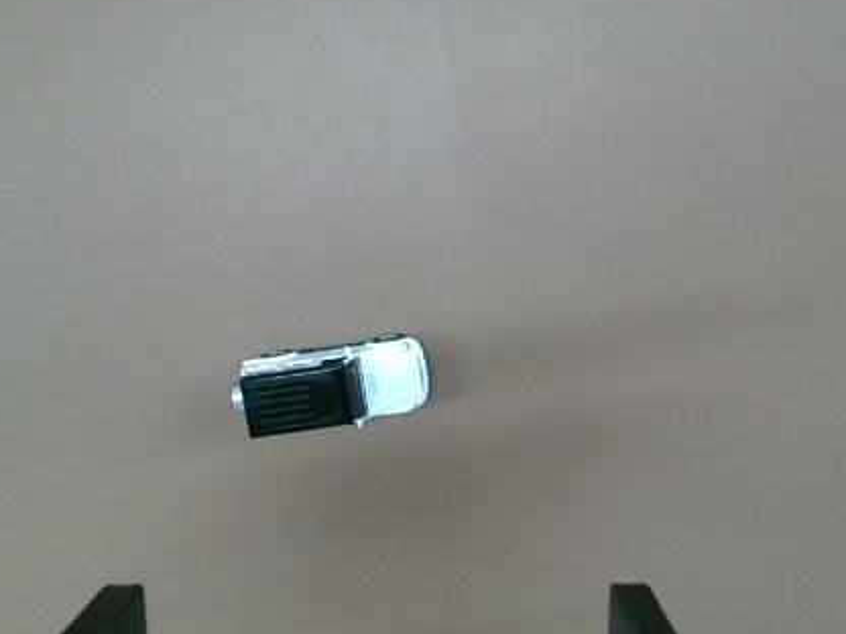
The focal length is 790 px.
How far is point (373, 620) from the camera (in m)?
0.590
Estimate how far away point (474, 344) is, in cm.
56.1
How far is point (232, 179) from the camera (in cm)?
54.4
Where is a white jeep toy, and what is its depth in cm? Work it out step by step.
Position in the image: (334, 387)
Edges: (232, 400), (429, 373)
Apparent span = sqrt((429 - 232)**2 + (400 - 373)**2) = 199 px
Real span ~ 13.3 cm
Distance from the camera = focal length * real span / apparent span = 790 * 13.3 / 199 = 52.8 cm
